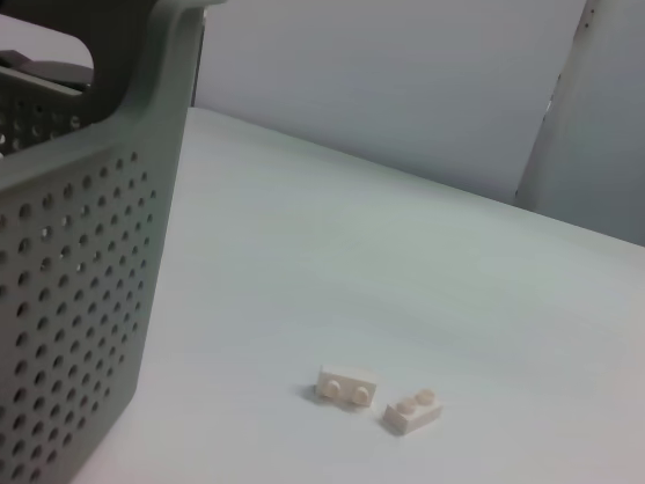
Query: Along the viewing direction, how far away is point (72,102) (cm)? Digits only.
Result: 32.9
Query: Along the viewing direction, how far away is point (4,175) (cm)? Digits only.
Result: 16.8
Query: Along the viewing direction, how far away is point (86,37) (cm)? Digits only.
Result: 31.3
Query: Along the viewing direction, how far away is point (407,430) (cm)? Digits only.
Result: 36.7
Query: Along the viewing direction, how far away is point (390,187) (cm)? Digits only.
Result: 74.1
